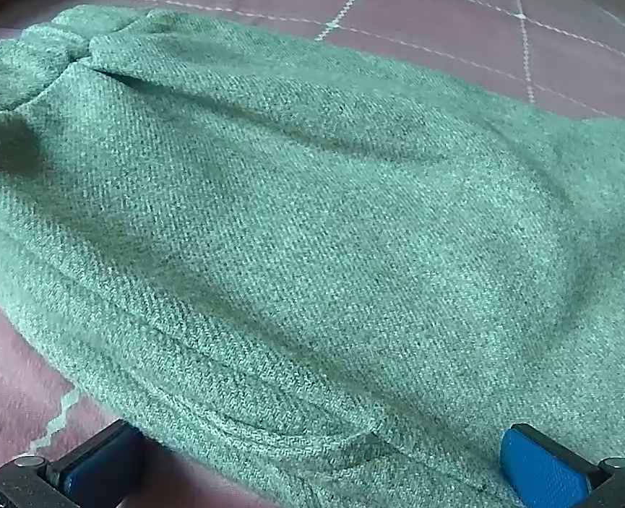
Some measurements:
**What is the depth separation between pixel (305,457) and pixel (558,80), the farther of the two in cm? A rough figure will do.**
26

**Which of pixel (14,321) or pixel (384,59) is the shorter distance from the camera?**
pixel (14,321)

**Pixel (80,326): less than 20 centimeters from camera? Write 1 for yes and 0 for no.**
1

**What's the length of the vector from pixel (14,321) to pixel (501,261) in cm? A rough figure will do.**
16

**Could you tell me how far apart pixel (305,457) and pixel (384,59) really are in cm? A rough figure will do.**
24

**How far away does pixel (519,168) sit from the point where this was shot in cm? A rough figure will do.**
21

